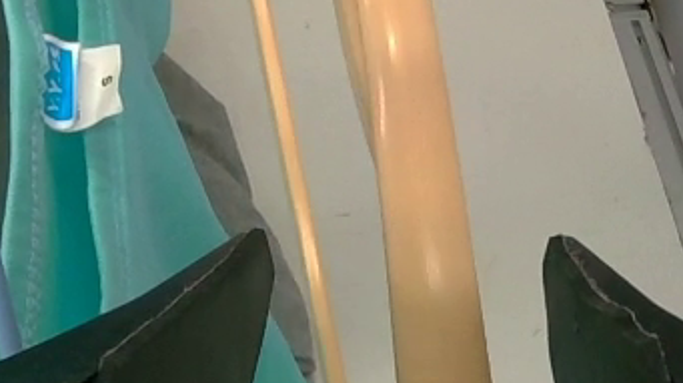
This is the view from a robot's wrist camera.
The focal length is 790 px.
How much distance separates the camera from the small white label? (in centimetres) 20.6 centimeters
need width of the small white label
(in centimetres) 1.9 centimeters
